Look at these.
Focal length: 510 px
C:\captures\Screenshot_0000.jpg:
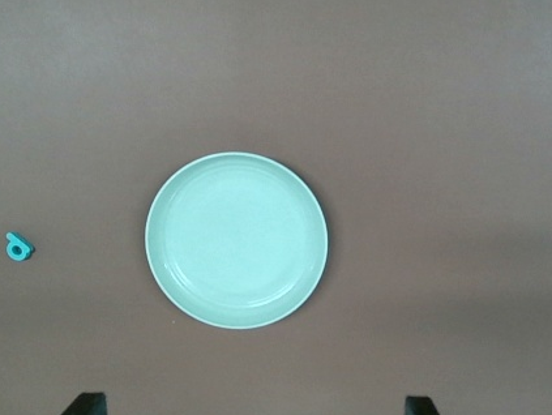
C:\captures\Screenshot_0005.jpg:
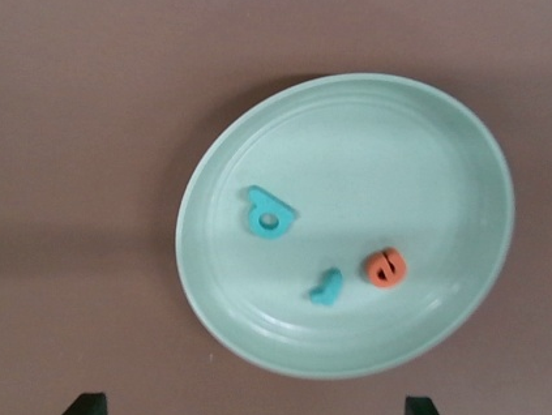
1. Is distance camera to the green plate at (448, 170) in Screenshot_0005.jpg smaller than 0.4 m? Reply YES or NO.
YES
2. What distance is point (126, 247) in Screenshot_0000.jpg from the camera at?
0.587 m
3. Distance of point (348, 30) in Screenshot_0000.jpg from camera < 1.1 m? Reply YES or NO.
YES
